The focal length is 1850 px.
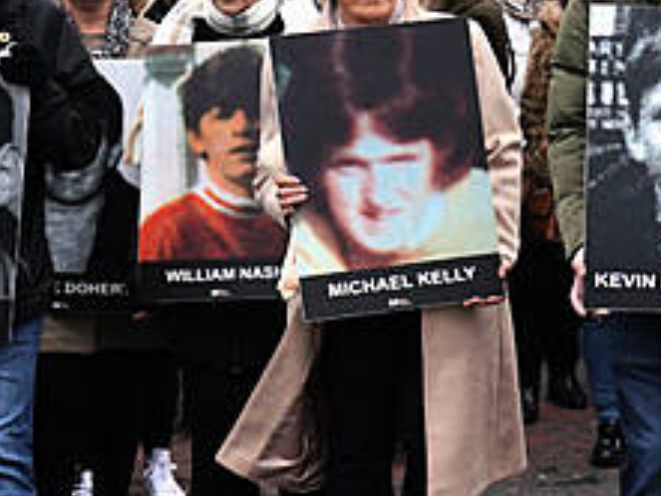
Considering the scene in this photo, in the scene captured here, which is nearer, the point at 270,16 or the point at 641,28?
the point at 641,28

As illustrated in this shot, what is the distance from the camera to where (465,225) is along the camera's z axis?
4919 millimetres

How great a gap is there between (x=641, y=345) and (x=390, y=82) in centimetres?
98

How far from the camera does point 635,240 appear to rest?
4494 millimetres

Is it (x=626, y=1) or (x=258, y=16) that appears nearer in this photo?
(x=626, y=1)

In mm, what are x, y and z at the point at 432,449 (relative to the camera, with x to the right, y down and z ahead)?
(280, 554, 5091)

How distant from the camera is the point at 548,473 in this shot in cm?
735

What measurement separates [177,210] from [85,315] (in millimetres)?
590

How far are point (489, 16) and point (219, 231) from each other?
137 cm

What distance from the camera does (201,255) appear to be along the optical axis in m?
5.41

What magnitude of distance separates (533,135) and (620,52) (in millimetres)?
3063

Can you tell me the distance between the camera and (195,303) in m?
5.49

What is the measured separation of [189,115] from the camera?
5425 mm

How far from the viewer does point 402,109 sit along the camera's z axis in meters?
4.94

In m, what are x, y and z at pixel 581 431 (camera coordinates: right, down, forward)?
(1.10, 0.81, 8.08)

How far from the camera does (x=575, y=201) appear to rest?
15.3 ft

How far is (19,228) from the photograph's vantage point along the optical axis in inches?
198

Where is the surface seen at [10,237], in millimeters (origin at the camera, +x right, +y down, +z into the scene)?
(-842, -30, 4997)

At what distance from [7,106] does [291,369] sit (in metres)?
1.07

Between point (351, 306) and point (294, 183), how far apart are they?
0.36 meters
